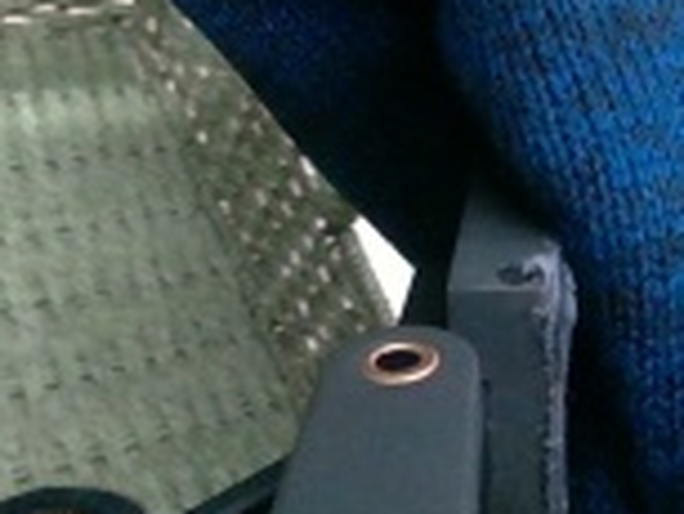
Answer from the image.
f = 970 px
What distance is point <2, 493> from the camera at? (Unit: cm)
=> ~29.0 centimetres
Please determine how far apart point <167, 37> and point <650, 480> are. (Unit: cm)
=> ~31.9 centimetres
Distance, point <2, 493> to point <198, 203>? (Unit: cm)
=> ~11.3 centimetres
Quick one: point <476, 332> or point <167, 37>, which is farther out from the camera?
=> point <167, 37>
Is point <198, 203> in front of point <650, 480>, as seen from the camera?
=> no
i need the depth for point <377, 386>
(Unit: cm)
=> ~7.0 centimetres
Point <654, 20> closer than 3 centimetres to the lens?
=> no
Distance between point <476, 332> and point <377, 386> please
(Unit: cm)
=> ~1.2 centimetres
